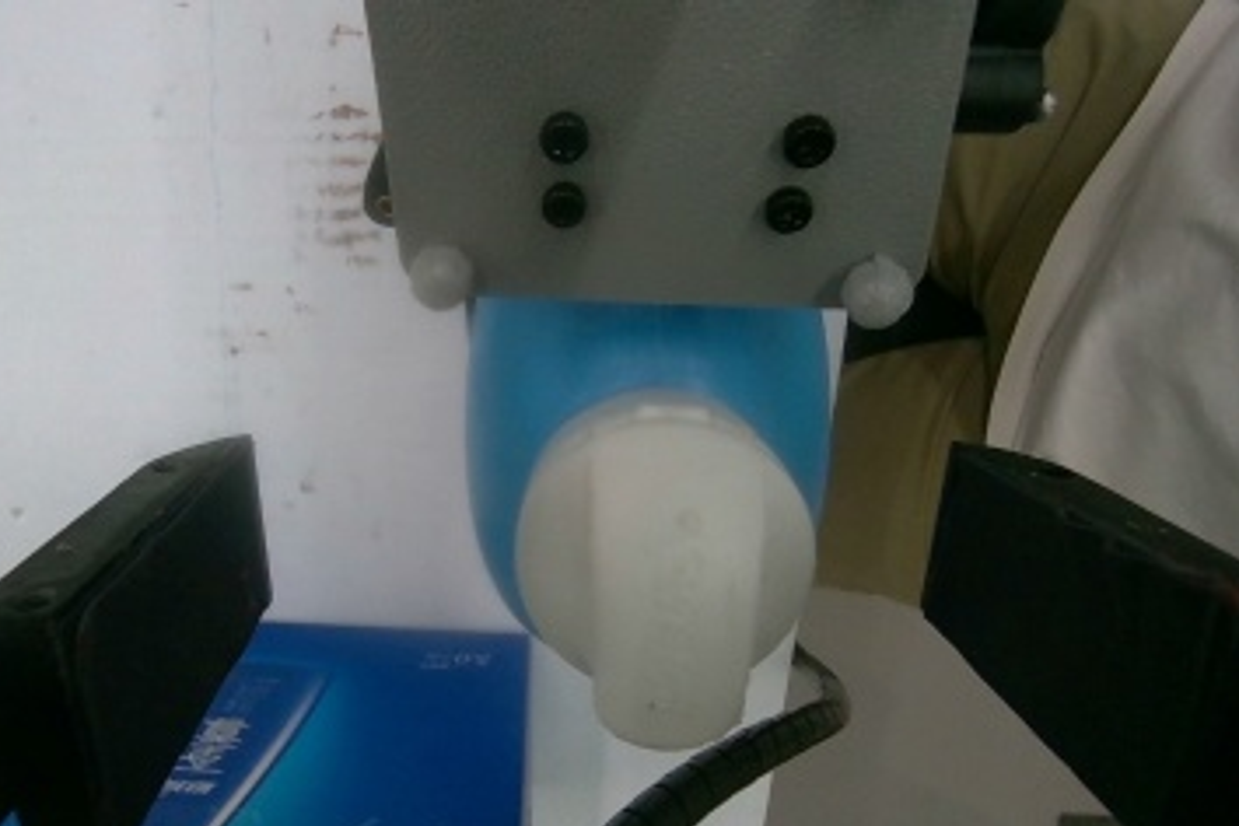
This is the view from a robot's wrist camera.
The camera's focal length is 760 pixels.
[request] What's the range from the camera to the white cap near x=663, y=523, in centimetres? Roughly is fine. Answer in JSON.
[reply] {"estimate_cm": 8}
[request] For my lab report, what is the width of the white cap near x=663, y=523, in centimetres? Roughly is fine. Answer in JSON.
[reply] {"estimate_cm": 3}
